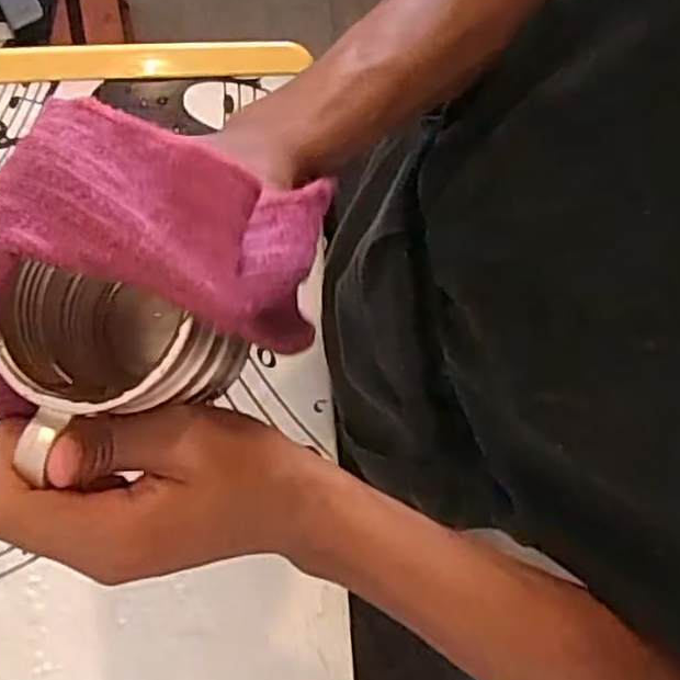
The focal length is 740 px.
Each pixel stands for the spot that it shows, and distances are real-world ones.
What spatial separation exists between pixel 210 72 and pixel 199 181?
0.467 m

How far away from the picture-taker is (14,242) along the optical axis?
8.13 inches

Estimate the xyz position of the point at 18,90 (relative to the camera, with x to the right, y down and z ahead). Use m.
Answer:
(-0.290, -0.224, 0.605)

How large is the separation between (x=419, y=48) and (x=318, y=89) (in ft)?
0.162

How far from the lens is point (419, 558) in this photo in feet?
1.049

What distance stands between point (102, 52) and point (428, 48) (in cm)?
40.5

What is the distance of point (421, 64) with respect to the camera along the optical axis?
33.8 centimetres

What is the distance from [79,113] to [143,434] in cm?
11.5

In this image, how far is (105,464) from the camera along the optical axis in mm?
263

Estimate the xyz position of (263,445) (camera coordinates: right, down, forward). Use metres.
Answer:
(-0.031, 0.037, 0.293)

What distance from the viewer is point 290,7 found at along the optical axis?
59.20 inches

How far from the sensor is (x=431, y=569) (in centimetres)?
32.1

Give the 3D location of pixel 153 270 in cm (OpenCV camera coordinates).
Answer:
(-5.7, -2.1, 21.7)

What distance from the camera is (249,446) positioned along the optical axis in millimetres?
288

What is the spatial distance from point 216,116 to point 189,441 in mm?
443

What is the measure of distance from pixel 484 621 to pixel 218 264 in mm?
186

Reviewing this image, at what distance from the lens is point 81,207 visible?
0.698 ft

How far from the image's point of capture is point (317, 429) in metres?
0.651
